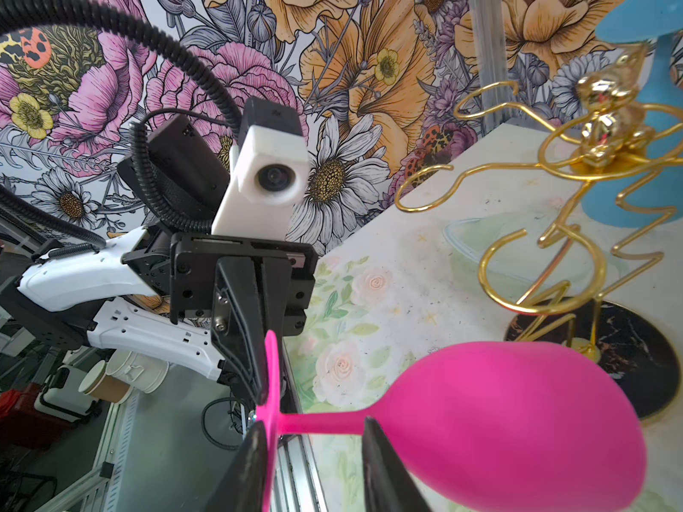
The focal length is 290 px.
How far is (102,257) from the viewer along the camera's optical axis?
0.955 ft

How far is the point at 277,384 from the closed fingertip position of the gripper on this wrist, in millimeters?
42

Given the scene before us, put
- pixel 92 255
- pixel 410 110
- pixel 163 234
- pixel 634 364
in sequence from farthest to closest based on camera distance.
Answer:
pixel 410 110 > pixel 634 364 > pixel 92 255 > pixel 163 234

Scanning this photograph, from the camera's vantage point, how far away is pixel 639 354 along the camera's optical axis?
0.344m

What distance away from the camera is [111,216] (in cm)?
57.2

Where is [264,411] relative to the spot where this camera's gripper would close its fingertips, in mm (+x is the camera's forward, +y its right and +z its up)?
(36, -26, -12)

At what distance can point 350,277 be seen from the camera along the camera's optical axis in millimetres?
649

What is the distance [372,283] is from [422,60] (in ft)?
1.548

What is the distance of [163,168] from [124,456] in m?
0.747

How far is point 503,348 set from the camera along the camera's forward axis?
5.45 inches

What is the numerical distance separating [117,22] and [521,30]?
76.9 centimetres

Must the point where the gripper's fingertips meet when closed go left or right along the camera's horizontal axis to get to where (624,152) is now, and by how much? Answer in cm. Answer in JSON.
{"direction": "right", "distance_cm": 17.3}

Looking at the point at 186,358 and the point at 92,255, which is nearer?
the point at 92,255

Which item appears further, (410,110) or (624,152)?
(410,110)

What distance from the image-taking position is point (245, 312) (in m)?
0.151

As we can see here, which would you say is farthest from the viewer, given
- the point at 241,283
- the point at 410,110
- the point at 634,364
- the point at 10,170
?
the point at 410,110

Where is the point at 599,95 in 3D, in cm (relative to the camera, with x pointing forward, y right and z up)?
(17.7, 13.9, 8.1)

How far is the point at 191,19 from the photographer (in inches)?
19.11

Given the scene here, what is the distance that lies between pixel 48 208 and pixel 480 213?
0.860 m

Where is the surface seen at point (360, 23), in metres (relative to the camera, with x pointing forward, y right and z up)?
(0.588, 0.033, 0.423)

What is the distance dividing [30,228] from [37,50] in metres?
0.306

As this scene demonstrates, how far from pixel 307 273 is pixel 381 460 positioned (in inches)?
6.10

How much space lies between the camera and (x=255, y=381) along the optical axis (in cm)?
13.7

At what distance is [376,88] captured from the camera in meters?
0.660

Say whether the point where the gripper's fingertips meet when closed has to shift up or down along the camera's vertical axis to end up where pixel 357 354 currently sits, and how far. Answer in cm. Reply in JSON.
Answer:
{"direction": "down", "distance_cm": 11.3}

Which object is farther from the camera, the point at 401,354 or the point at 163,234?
the point at 401,354

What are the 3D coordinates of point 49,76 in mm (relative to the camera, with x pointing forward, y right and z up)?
(444, -484, 279)
